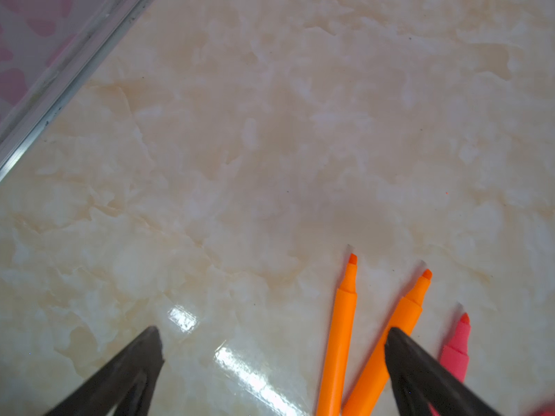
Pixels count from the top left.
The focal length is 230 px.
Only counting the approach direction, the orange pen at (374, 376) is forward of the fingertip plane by 40 millimetres.
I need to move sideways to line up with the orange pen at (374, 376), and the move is 80 millimetres to the right.
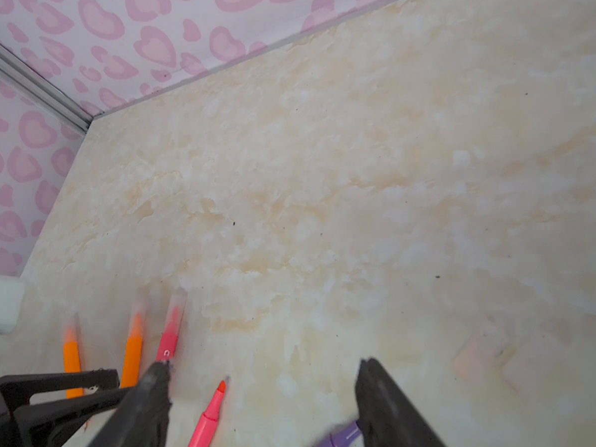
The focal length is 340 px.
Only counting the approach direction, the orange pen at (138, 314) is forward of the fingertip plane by 215 millimetres.
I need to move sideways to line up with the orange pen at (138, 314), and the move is 133 millimetres to the left.
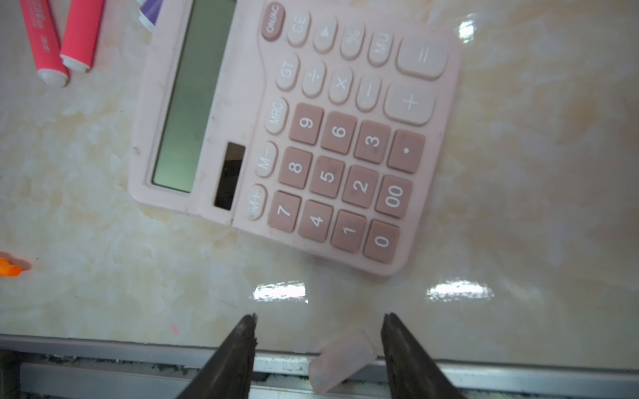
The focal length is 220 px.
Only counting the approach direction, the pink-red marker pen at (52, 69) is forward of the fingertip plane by 135 millimetres.
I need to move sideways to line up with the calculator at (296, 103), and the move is 9 millimetres to the left.
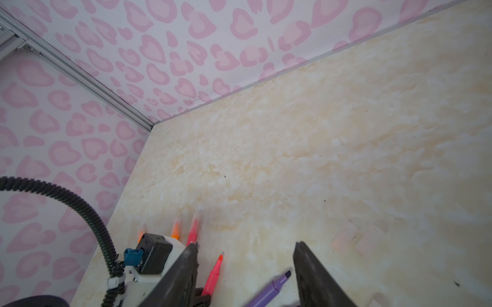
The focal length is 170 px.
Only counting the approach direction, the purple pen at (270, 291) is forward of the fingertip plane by 62 millimetres.
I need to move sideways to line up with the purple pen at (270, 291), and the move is 35 millimetres to the right.
